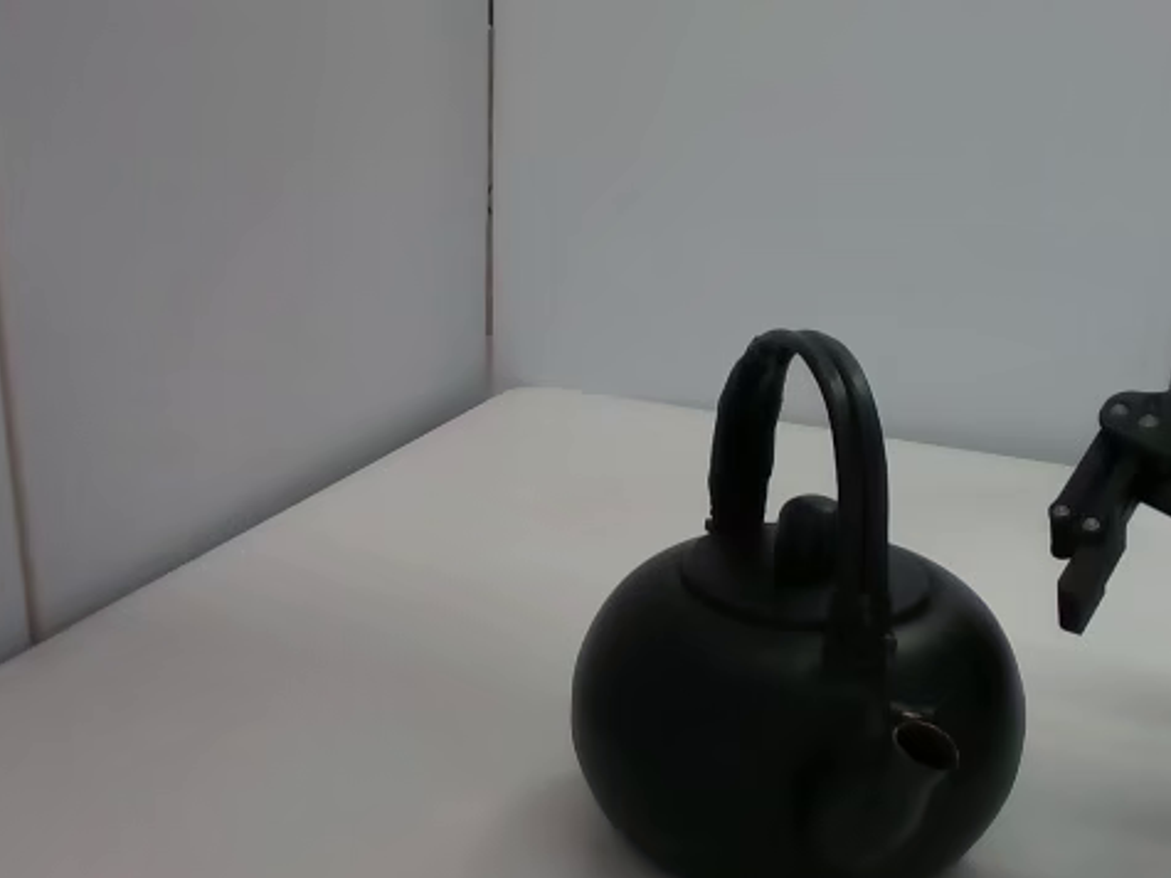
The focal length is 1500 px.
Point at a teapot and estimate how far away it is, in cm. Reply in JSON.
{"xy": [797, 701], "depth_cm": 38.7}
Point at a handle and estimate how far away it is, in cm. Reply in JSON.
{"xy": [753, 395], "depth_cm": 43.7}
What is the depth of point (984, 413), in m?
0.85
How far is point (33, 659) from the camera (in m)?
0.55
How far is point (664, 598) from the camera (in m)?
0.43
